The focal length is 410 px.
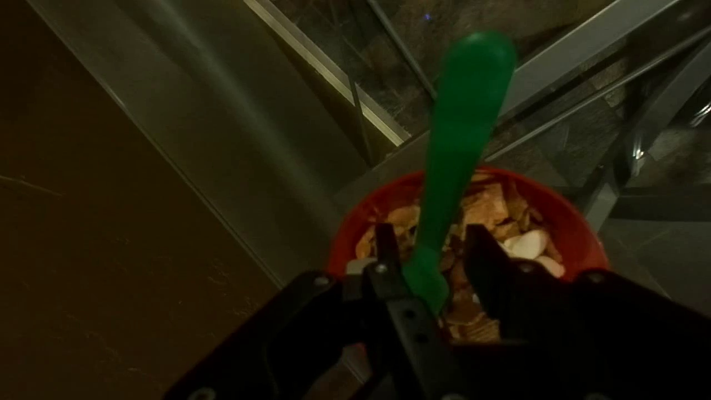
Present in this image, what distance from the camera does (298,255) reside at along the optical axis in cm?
26.2

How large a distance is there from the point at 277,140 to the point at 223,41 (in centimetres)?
6.1

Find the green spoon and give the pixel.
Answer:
[464, 110]

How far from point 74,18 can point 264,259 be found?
177 millimetres

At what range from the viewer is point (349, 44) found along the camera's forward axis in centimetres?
91.0

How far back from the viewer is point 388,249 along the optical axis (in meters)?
0.144

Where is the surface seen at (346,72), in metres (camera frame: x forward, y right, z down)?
(0.938, -0.028, -0.300)

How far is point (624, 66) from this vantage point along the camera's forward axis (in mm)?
806

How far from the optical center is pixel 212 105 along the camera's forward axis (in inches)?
9.44

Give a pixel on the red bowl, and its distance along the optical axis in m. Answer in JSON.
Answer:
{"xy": [580, 245], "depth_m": 0.175}

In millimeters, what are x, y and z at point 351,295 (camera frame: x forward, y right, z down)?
(121, -2, 28)

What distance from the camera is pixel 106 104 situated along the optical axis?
0.331m

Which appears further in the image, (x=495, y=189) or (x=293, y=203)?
(x=293, y=203)

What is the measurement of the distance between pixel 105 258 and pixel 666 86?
721 millimetres

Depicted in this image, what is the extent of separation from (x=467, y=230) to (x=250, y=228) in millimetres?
146

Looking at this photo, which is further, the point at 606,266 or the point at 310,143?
the point at 310,143

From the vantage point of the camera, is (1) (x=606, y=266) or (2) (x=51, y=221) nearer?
(1) (x=606, y=266)

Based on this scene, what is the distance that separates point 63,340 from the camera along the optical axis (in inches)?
9.33

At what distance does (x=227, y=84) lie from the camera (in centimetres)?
23.6
